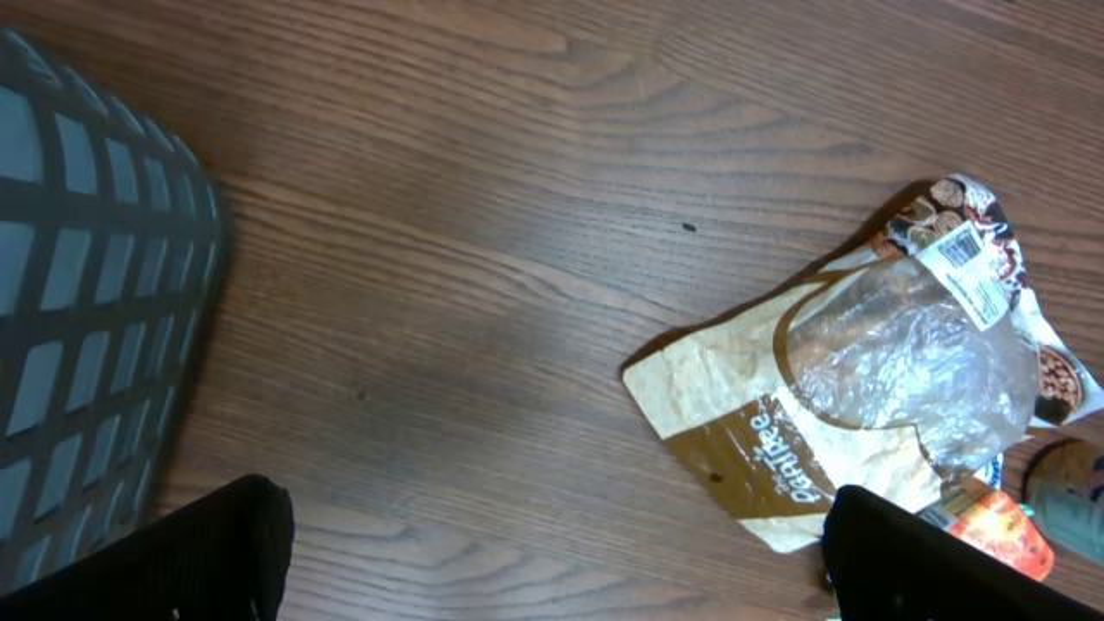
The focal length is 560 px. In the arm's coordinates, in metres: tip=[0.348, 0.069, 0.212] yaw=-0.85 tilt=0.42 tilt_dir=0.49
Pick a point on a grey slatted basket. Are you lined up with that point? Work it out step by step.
Grey slatted basket: at (112, 214)
Going straight down, the gripper lands at: (513, 351)
Gap right in the image ≈ -0.133 m
Gap up in the image ≈ 0.059 m
Image right, in the arm's axes = (cos(yaw), sin(yaw)) = (cos(-0.85), sin(-0.85)) = (0.660, -0.751)
Image up, in the arm's axes = (-sin(yaw), cos(yaw)) = (0.751, 0.660)
Move = gap right × image right + gap up × image up = -0.133 × (0.660, -0.751) + 0.059 × (0.751, 0.660) = (-0.043, 0.139) m
New position = tip + move = (0.348, 0.069) + (-0.043, 0.139) = (0.305, 0.208) m
Length of the move = √((-0.043)² + 0.139²) = 0.145 m
Lined up (within 0.02 m)? 0.145 ≥ 0.02, so no
